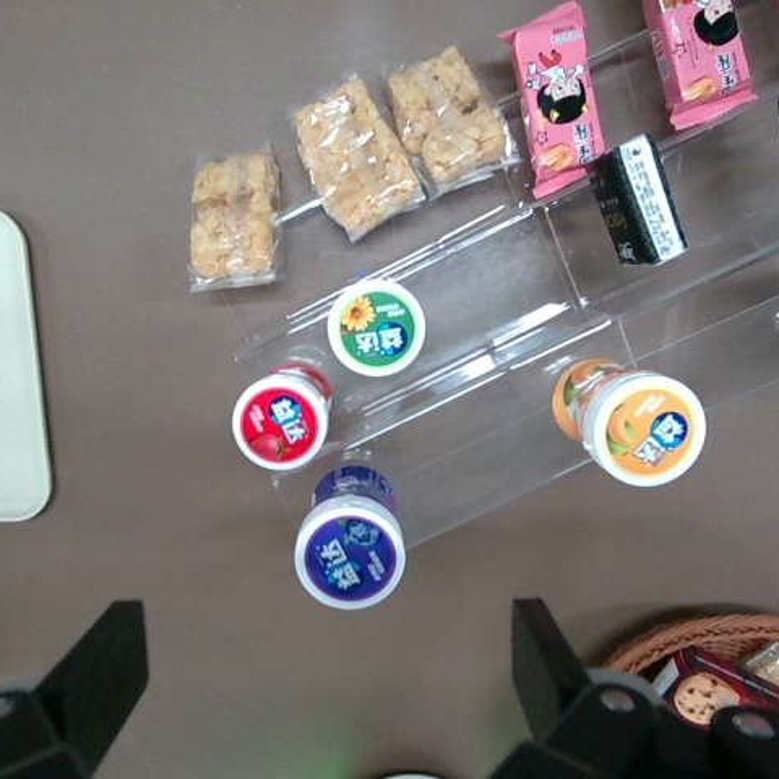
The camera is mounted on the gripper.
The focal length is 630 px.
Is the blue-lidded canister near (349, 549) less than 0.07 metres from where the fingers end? Nope.
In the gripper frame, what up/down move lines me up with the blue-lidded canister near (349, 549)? Down by 0.045 metres.
